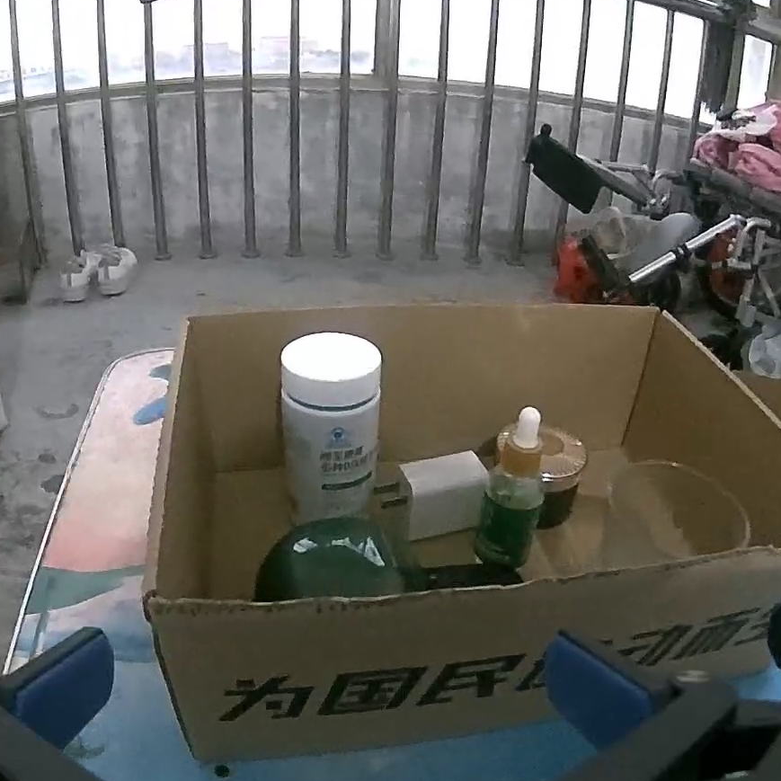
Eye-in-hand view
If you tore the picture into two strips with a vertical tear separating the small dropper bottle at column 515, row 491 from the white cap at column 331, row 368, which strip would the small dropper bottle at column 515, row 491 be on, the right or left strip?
right

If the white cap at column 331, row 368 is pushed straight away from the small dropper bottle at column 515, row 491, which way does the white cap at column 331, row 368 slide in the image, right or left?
left

